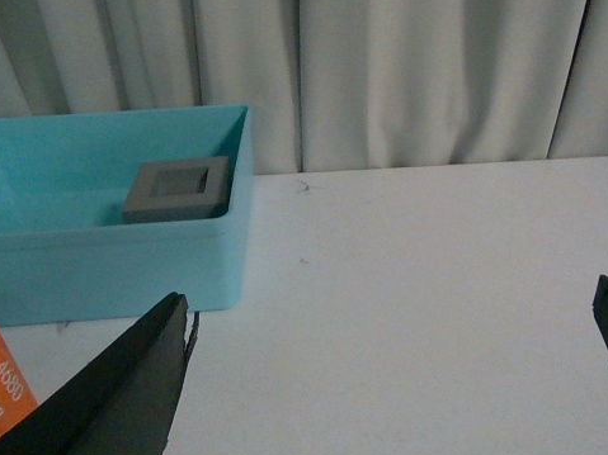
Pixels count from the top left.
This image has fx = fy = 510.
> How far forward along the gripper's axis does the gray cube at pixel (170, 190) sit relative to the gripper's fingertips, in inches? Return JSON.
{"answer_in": 12.9}
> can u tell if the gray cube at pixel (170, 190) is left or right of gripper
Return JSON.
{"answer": "left"}
